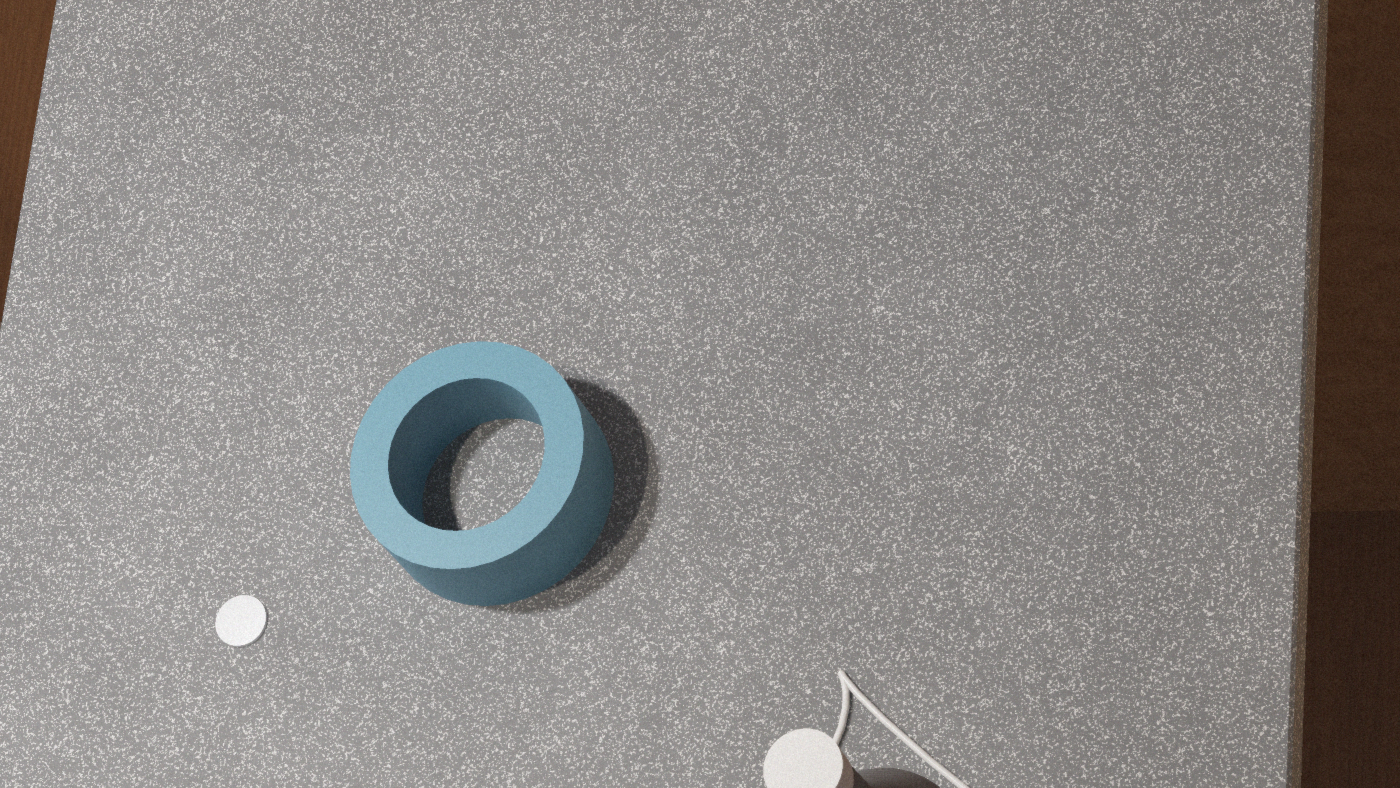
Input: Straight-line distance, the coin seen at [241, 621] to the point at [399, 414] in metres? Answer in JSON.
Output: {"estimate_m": 0.13}
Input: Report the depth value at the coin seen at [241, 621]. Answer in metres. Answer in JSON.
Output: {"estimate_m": 1.94}
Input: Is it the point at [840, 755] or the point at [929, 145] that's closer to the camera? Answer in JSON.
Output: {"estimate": "point at [840, 755]"}
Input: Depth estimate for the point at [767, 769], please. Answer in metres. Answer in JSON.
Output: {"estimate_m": 1.51}
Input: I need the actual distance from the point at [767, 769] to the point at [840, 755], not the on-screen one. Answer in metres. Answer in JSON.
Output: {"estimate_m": 0.03}
